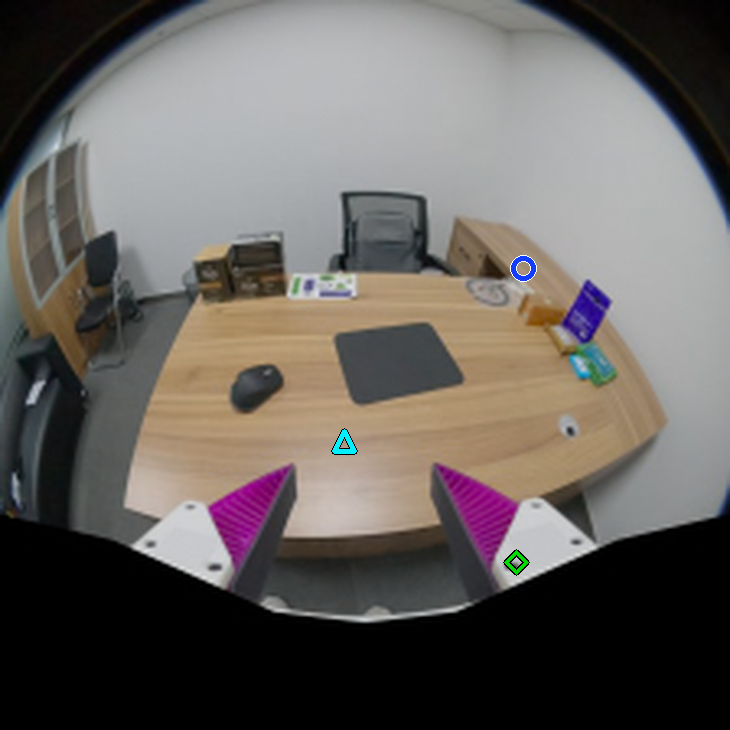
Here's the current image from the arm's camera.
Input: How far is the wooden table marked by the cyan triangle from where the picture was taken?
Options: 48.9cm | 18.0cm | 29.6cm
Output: 48.9cm
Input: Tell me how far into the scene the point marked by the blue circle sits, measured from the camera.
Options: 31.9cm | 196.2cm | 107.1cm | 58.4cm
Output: 107.1cm
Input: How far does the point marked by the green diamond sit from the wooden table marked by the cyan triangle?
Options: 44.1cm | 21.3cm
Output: 44.1cm
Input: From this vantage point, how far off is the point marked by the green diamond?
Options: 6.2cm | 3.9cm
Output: 6.2cm
